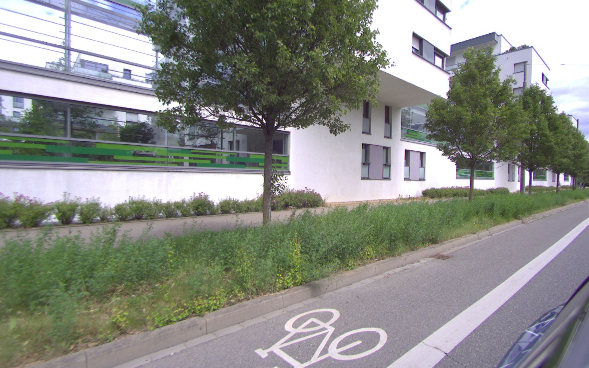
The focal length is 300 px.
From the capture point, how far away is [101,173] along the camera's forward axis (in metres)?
10.1

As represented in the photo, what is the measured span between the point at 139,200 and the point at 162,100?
634 centimetres

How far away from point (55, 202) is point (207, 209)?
14.8 ft

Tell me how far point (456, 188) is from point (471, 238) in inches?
831

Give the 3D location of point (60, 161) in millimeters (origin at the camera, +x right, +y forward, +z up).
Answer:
(-7168, 9478, 581)

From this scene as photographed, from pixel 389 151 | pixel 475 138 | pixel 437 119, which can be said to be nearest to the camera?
pixel 475 138

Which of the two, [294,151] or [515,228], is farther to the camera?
[294,151]

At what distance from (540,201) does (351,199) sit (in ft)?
31.0

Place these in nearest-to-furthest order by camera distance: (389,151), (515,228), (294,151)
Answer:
(515,228) → (294,151) → (389,151)

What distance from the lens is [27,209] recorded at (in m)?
7.85

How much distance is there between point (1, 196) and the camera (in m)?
8.55

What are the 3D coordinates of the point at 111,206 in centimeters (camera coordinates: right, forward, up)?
(-607, 1031, -86)

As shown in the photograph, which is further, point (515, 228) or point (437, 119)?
point (437, 119)

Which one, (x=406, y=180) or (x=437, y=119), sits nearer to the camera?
(x=437, y=119)

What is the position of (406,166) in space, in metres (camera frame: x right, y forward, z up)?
(8.94, 23.37, 1.05)

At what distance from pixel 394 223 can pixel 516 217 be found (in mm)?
8692

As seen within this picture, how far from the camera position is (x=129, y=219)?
31.4 ft

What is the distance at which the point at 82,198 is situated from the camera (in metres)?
9.79

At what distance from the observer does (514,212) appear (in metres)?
12.1

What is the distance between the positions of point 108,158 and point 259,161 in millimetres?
6299

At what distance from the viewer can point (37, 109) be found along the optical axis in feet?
33.0

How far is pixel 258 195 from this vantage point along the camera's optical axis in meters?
14.1

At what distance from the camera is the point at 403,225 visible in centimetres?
692
